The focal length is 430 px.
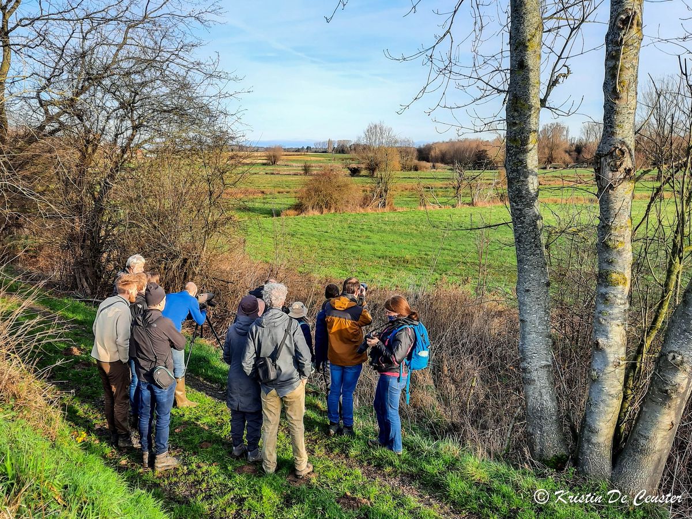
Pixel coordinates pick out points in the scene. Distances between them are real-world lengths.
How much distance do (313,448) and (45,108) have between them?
9615 mm

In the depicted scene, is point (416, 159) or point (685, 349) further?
point (416, 159)

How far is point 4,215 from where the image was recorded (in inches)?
400

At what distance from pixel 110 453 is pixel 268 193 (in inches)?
1318

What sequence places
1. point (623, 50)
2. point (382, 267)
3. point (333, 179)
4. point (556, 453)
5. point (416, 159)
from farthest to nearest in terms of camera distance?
1. point (416, 159)
2. point (333, 179)
3. point (382, 267)
4. point (556, 453)
5. point (623, 50)

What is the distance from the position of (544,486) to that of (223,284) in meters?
8.71

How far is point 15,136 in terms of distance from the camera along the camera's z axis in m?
9.45

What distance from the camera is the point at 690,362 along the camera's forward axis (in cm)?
388

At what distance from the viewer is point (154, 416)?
5320 mm

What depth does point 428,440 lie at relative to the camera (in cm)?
525

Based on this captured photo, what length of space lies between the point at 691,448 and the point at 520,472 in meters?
1.82

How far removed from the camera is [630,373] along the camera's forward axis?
4.64m

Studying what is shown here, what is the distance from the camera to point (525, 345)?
4707mm

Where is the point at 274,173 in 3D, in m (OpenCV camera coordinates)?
(-7.33, -8.88, 44.12)

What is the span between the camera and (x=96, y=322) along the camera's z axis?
4527mm

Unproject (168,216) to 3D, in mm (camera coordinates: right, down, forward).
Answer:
(-4102, -994, 9914)

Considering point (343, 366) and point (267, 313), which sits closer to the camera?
point (267, 313)

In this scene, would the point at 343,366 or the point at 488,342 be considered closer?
the point at 343,366

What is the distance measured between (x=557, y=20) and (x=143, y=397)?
582cm

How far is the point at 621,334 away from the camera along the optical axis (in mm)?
4180

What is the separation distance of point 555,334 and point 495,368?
130cm

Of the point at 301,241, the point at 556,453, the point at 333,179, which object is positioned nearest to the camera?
the point at 556,453

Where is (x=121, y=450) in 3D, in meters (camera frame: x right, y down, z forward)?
(-2.41, 2.05, 4.61)
